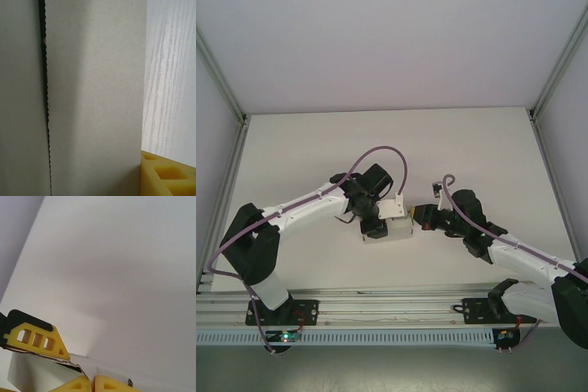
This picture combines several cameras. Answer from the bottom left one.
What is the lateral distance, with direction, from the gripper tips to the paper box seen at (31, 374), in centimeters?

Left by 5.1 centimeters.

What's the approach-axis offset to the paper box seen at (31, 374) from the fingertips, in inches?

2.2 inches.

